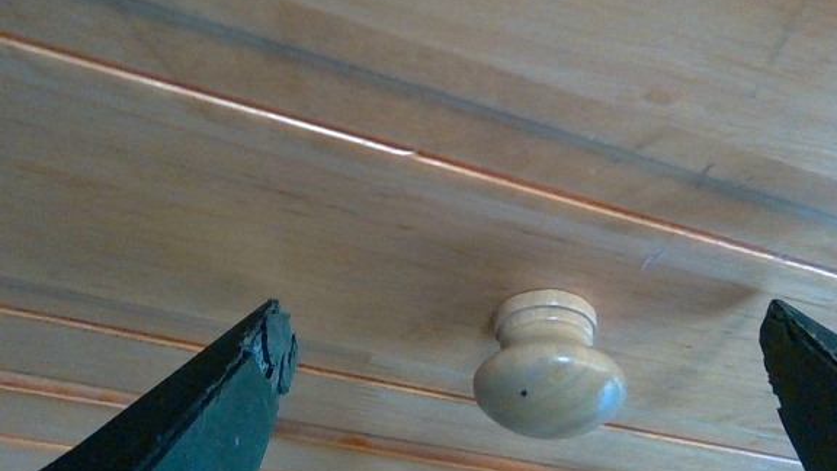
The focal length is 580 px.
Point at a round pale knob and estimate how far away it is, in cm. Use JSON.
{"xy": [547, 387], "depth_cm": 9.1}
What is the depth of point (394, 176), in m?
0.083
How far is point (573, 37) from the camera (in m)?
0.066
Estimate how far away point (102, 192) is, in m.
0.088
